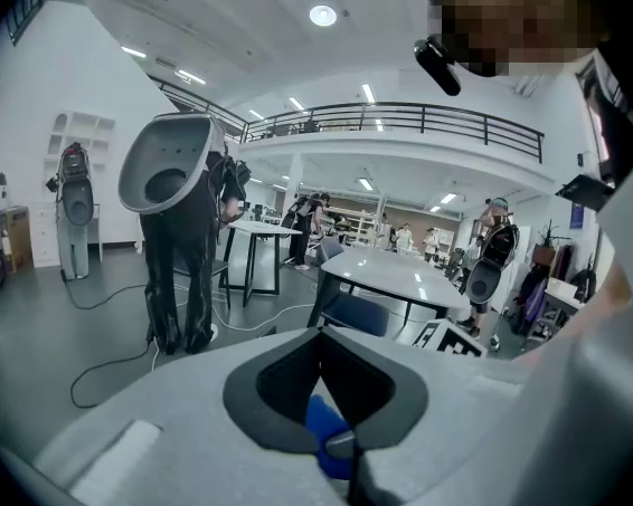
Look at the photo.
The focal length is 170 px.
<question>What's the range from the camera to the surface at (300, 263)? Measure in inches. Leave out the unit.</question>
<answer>119.3</answer>
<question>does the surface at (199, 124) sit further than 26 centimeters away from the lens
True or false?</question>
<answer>true</answer>
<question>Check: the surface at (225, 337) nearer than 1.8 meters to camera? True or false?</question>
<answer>true</answer>
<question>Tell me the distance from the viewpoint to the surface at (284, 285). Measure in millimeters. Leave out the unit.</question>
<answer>2175</answer>
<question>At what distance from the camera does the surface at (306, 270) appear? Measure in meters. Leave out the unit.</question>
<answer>2.884</answer>
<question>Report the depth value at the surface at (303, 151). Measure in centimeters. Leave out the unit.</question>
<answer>345.2</answer>
